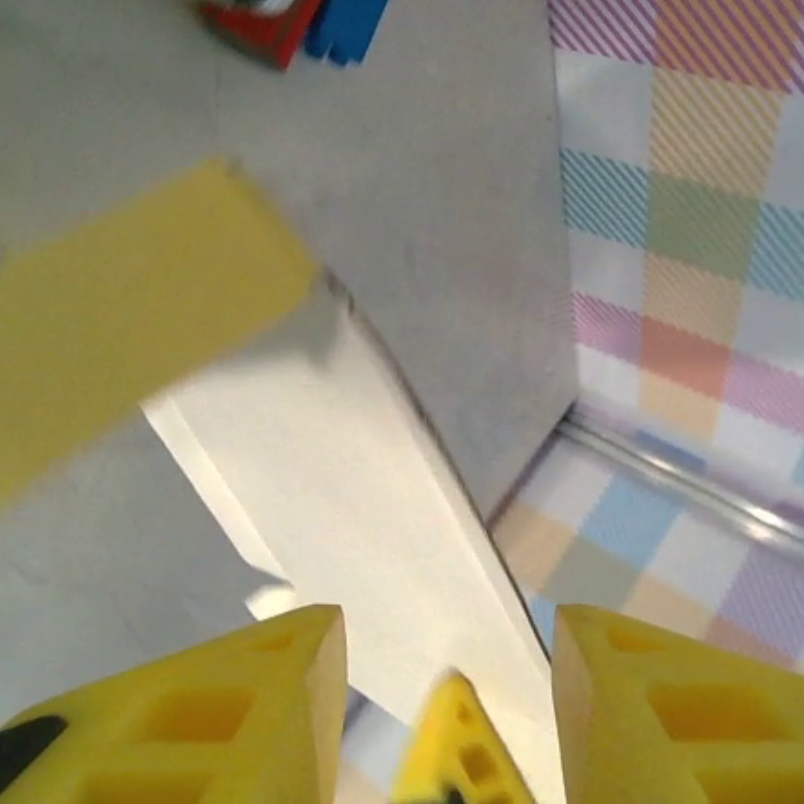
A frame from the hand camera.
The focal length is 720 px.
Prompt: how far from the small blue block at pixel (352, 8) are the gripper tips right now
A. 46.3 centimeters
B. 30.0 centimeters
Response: B

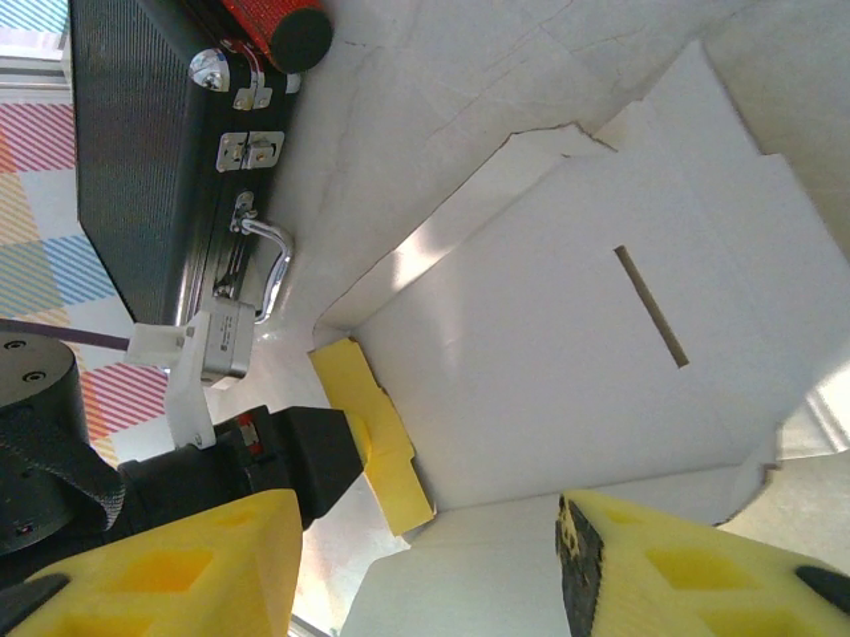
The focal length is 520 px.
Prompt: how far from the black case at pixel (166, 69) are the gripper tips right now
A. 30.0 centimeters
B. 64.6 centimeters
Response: A

